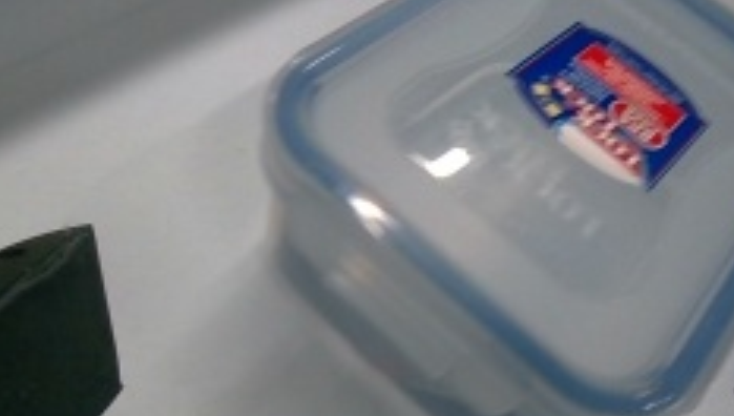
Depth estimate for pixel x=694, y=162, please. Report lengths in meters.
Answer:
0.140 meters
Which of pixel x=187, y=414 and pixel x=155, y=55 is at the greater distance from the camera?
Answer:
pixel x=155, y=55
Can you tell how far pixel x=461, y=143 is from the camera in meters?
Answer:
0.128 meters
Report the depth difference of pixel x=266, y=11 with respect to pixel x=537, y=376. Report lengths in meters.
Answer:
0.108 meters
